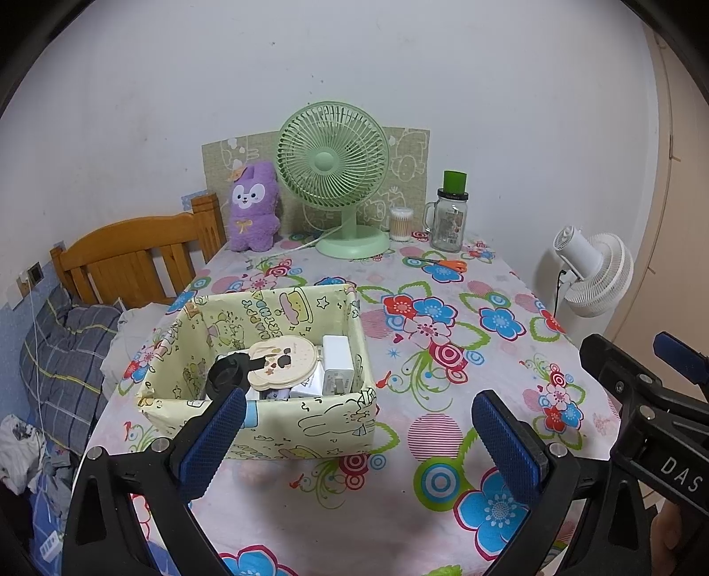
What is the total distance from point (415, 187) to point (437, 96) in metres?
0.263

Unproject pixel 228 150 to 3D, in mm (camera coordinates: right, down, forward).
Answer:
(-335, -416, 566)

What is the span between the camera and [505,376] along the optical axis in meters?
0.303

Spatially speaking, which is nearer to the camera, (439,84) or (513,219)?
(439,84)

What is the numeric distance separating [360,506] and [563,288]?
0.818 metres

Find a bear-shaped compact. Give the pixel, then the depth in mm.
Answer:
(284, 363), 270 mm

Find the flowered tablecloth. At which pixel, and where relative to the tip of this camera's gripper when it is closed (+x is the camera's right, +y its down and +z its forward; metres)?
(443, 355), offset (0.113, 0.024, 0.208)

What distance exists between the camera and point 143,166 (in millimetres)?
542

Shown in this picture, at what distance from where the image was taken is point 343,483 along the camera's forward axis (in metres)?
0.209

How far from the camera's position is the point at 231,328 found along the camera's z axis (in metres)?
0.301

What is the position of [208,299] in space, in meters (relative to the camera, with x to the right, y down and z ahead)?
(-0.169, -0.011, 0.280)

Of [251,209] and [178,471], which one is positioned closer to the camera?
[178,471]

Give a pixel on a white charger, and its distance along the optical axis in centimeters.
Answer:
(338, 363), 23.2 centimeters

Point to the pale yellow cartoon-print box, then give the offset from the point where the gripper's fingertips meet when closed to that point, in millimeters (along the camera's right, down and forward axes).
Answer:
(306, 421), offset (-35, 42, 45)

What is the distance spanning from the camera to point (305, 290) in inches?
11.51

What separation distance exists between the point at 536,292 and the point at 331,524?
3.247 feet

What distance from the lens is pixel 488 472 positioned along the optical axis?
0.206 meters

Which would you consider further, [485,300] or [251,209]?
[251,209]

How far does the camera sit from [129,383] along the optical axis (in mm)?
281

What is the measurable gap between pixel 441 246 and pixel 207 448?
61.7 cm

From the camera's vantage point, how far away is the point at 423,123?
1.808ft
